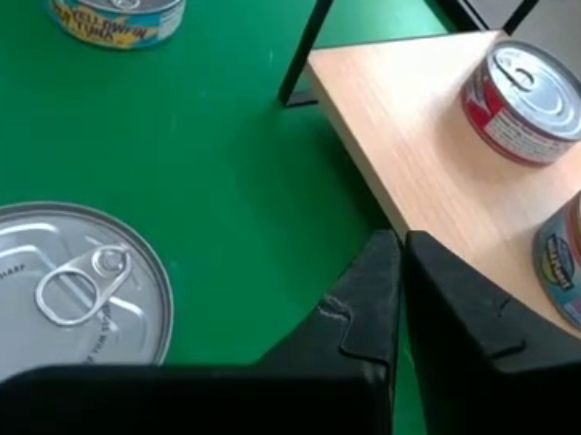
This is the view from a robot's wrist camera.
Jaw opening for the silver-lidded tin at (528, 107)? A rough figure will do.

About 76 mm.

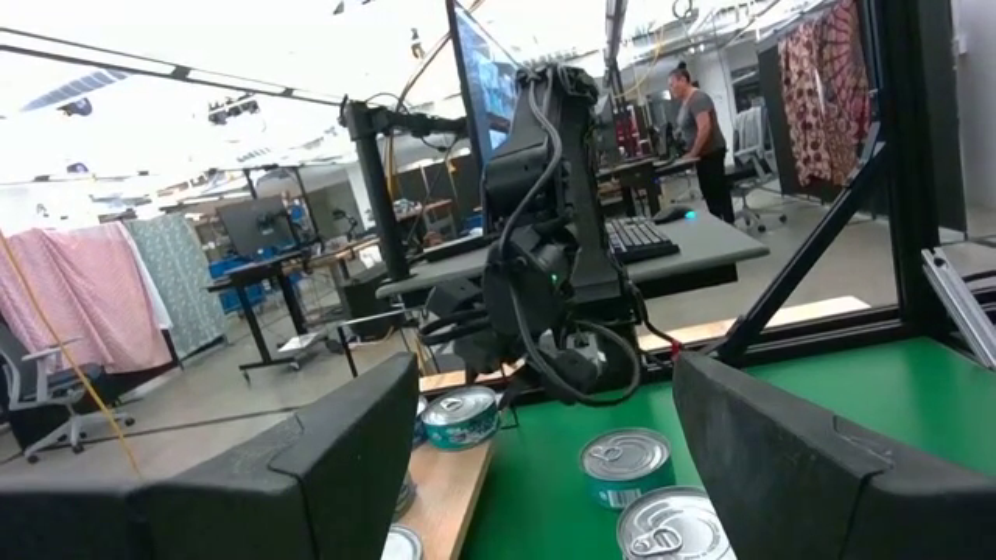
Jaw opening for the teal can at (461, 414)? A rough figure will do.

About 80 mm.

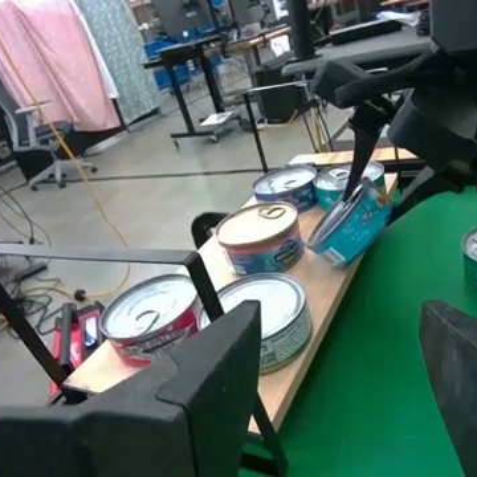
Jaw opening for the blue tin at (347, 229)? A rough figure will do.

About 46 mm.

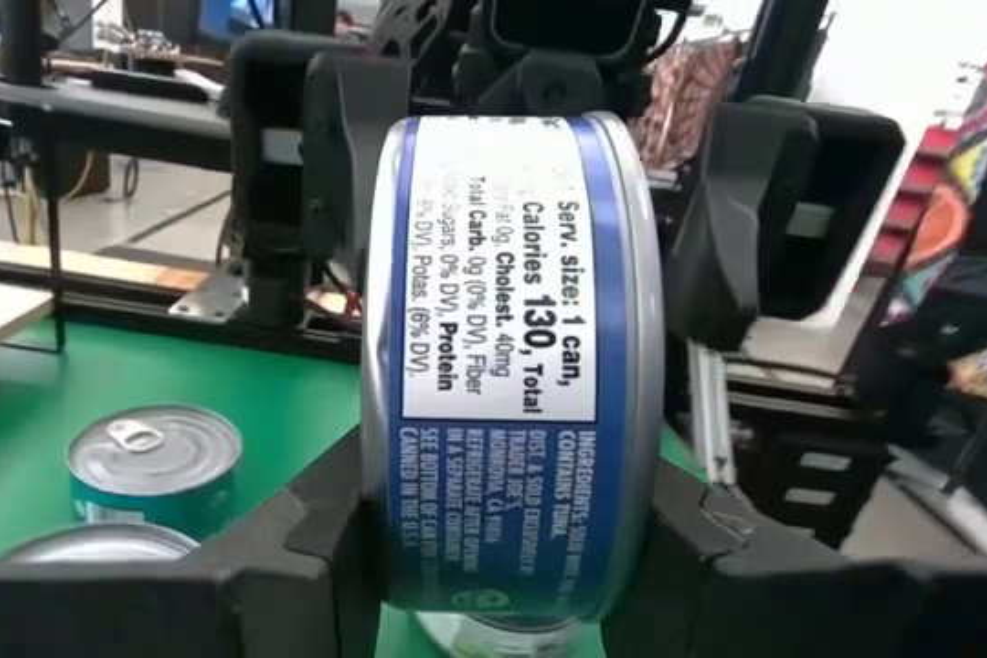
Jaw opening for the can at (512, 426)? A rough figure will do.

About 36 mm.

